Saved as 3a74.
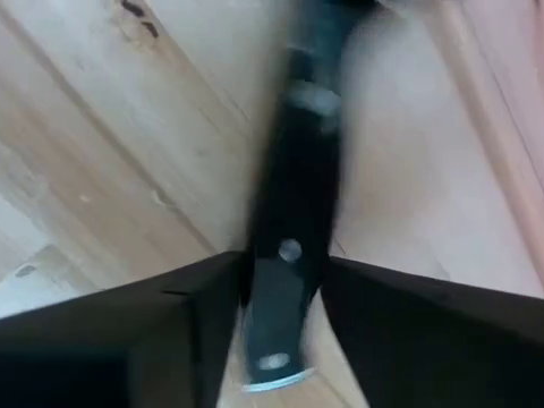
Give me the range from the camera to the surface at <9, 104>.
0.077 metres.

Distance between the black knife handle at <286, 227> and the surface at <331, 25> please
0.048 metres.

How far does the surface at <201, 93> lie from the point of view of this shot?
0.081 metres.

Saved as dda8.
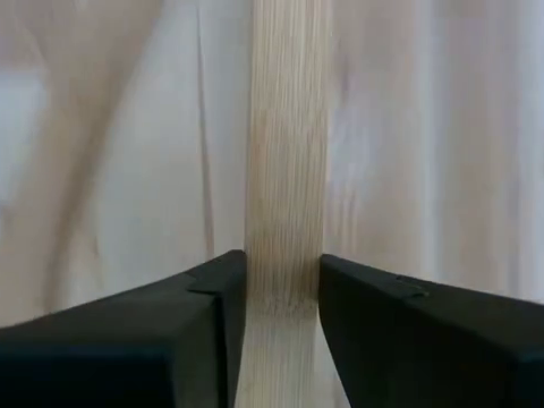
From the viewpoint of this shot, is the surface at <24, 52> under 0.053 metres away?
No.

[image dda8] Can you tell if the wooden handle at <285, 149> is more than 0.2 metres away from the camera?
No.

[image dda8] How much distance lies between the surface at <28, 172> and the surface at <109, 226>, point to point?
0.034 metres.

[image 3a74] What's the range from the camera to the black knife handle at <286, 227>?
0.095 metres.

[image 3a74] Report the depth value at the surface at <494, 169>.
0.097 metres.

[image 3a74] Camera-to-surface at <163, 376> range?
0.045 metres.

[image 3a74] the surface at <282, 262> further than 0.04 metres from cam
Yes.

